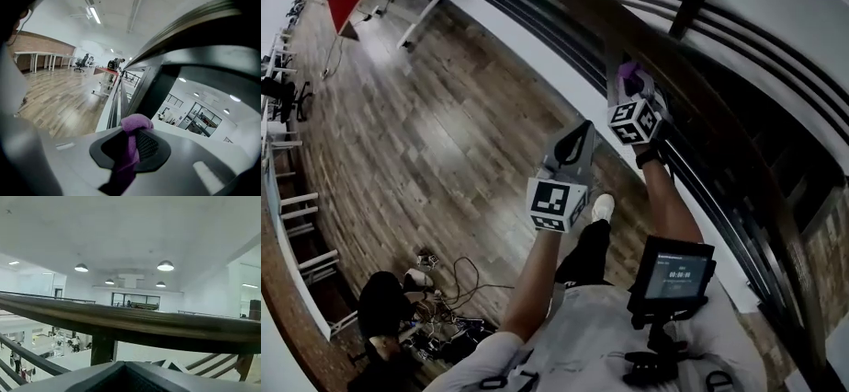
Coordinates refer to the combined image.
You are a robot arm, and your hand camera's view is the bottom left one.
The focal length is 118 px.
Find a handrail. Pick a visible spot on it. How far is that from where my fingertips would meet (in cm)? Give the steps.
Where the fingertips would meet: at (128, 357), depth ≈ 11.0 cm
Handrail: at (183, 330), depth ≈ 21.9 cm
Ahead = object depth - fingertip depth = 21.9 - 11.0 = 10.9 cm
Right of the fingertips ≈ 11.8 cm
Down from the fingertips ≈ 0.1 cm
Total distance = sqrt(ahead^2 + right^2 + down^2) = sqrt(10.9^2 + 11.8^2 + 0.1^2) = 16.1 cm
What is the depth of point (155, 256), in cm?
511.0
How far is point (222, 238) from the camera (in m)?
1.899
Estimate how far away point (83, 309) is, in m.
0.282
